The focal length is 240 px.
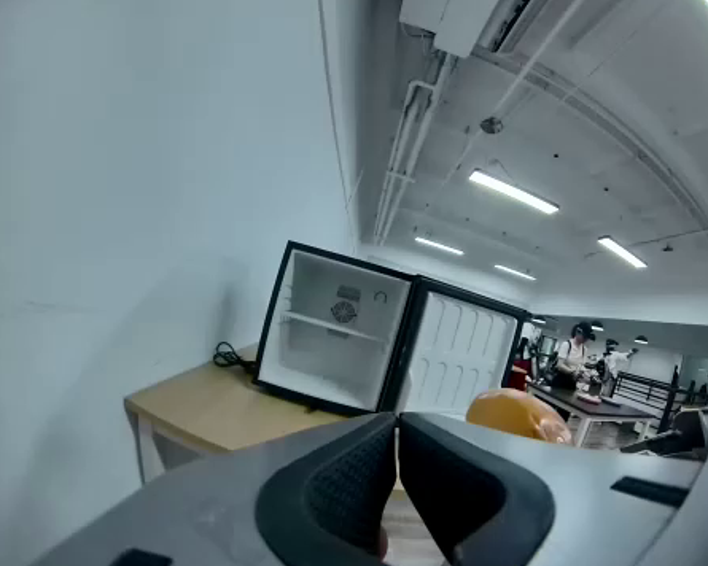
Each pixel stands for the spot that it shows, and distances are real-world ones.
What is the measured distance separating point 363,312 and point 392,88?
94.04 inches

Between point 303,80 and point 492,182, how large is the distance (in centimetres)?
216.2

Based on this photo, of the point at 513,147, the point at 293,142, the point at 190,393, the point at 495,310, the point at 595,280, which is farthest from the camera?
the point at 595,280

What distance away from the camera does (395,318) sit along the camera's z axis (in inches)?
27.15

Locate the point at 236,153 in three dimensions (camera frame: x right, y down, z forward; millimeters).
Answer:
(-359, -388, 657)

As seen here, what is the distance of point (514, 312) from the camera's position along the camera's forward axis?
0.648 m

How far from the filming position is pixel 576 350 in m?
1.680

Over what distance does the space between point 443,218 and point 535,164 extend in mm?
1988

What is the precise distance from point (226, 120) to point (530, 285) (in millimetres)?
5175

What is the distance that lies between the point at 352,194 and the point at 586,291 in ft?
14.960

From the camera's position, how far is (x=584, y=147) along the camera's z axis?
5.693ft

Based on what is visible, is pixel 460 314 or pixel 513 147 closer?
pixel 460 314

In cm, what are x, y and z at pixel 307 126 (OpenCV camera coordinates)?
(-23.2, -73.9, 104.0)

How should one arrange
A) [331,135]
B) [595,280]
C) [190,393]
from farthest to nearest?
[595,280]
[331,135]
[190,393]

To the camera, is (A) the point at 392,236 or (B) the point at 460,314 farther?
(A) the point at 392,236

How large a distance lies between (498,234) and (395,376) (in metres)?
4.488

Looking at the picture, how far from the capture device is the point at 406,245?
428.2 centimetres

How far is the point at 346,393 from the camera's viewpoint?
73.5 centimetres

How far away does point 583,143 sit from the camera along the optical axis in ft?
5.616

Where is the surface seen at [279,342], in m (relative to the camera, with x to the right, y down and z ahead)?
(-0.247, 0.193, 0.767)

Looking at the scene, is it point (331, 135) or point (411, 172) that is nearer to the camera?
point (331, 135)

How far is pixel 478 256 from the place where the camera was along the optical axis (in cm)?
414.4

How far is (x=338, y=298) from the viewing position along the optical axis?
34.96 inches
